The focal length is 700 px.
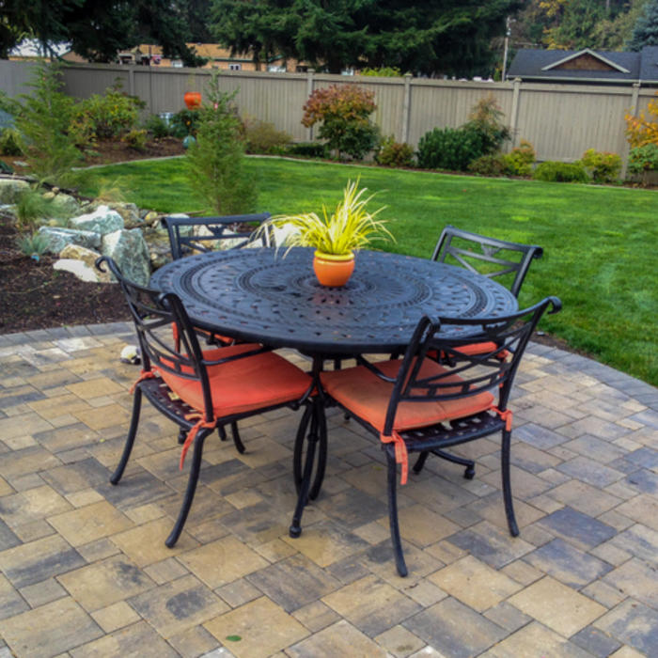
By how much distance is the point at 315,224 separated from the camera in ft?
9.21

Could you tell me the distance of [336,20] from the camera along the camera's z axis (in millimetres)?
21406

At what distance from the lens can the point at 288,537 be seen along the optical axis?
2.54 metres

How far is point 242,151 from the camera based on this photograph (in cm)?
653

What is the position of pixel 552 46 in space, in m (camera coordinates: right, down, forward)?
(13.36, -16.91, 42.16)

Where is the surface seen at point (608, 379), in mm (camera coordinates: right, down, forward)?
(1653, 297, 4164)

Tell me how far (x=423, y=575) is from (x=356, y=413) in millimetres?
598

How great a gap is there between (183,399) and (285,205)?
631 centimetres

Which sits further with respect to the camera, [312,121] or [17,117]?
[312,121]

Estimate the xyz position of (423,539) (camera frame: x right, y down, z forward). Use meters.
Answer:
(0.35, 0.77, 2.58)

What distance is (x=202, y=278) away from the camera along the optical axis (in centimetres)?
300

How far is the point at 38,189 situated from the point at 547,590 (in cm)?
594

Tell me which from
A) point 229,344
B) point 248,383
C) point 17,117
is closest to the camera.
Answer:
point 248,383

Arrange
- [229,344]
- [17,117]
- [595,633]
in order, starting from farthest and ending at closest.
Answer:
[17,117] → [229,344] → [595,633]

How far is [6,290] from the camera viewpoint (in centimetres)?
495

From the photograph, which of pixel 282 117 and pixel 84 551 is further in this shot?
pixel 282 117

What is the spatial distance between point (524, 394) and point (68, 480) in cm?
242

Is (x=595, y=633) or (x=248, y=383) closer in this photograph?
(x=595, y=633)

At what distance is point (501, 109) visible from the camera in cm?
1455

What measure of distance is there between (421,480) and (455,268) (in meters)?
1.04

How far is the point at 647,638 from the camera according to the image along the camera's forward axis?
2121 millimetres

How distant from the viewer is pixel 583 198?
1047 centimetres

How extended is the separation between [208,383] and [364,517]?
2.68 ft
